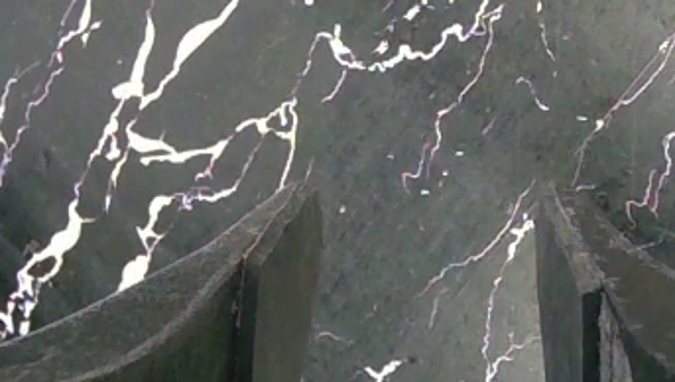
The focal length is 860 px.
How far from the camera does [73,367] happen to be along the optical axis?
7.6 cm

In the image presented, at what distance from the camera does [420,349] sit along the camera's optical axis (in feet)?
0.90

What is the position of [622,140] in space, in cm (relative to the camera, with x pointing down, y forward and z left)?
(-1.4, 23.9, -8.3)

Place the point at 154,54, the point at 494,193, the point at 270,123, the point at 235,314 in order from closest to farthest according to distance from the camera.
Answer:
1. the point at 235,314
2. the point at 494,193
3. the point at 270,123
4. the point at 154,54

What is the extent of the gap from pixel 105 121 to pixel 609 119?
0.18 m

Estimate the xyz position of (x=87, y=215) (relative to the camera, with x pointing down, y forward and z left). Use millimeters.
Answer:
(8, 334, 90)

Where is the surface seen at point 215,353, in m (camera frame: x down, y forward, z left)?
(0.016, 0.090, 0.012)

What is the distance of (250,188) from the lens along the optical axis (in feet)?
0.98

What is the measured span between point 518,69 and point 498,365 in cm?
9.0

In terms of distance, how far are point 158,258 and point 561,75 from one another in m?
0.16

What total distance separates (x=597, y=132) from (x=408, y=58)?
6.5 centimetres

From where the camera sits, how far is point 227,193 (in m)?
0.30

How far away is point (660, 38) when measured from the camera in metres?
0.23

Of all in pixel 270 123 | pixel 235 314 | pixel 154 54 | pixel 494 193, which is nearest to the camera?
pixel 235 314

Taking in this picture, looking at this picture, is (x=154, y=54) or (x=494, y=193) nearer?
(x=494, y=193)

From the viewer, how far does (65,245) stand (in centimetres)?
33.9

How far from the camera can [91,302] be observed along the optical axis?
33.4cm

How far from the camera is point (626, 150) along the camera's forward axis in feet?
0.78

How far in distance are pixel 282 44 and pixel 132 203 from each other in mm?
83

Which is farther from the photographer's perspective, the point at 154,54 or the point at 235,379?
the point at 154,54

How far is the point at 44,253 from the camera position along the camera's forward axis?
344mm

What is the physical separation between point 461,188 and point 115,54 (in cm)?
14.3

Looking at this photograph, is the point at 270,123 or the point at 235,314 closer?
the point at 235,314
